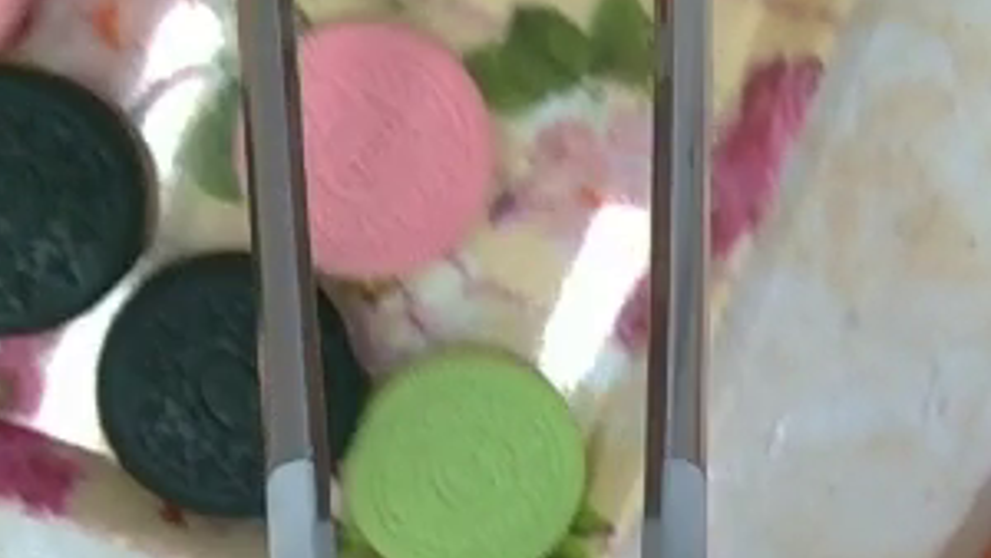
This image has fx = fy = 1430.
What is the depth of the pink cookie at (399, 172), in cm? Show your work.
Actual span ≈ 4.3 cm
Endpoints: (399, 28), (399, 275)
Span in the image = 275 - 28 = 247 px
Distance = focal length * actual span / span in the image = 1430 * 4.3 / 247 = 24.9 cm
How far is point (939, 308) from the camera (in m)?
0.280
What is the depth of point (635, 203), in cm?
26.4
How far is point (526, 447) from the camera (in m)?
0.263
